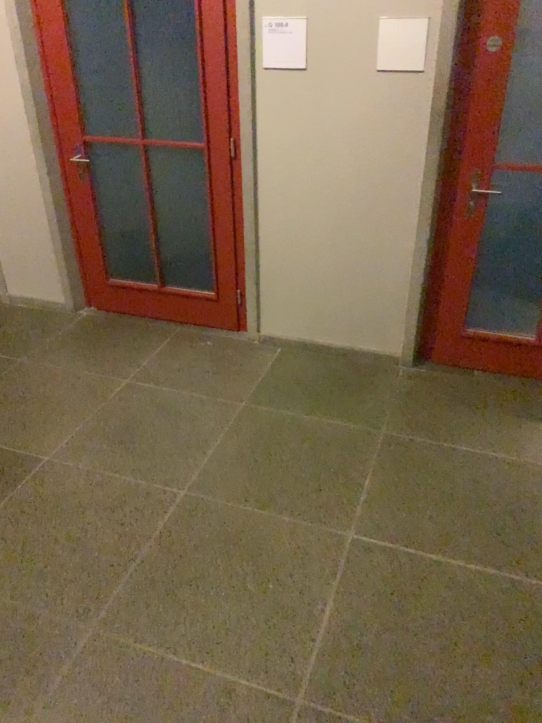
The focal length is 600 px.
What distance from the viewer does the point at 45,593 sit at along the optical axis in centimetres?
212

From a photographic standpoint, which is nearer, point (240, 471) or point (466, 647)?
point (466, 647)

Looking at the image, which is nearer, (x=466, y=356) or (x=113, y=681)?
(x=113, y=681)

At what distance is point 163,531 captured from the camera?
2.37m

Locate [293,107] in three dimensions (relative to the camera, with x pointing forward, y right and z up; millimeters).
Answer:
(2930, 116, 1199)

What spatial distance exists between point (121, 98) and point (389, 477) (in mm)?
2749

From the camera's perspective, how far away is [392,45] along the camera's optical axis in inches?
105

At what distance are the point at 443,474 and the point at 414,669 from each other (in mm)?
923

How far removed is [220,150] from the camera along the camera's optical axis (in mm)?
3193

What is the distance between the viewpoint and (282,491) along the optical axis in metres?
2.55

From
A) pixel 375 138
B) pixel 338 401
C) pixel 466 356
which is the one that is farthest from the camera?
pixel 466 356

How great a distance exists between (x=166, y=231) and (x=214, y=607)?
2.26 metres

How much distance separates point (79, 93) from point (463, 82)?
2337 millimetres

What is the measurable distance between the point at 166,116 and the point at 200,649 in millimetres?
2682

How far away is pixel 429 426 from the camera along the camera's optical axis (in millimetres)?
2896

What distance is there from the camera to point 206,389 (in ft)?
10.5

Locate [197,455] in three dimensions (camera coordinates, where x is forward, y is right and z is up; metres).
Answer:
(2.77, -0.33, -0.46)

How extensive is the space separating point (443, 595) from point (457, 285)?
1.67m

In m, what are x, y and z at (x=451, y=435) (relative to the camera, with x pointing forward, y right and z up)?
(2.84, 0.86, -0.38)

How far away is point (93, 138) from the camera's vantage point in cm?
362

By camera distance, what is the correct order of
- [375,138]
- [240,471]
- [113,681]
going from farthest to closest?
1. [375,138]
2. [240,471]
3. [113,681]

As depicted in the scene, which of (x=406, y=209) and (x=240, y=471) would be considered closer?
(x=240, y=471)

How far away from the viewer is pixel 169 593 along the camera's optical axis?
2123 mm
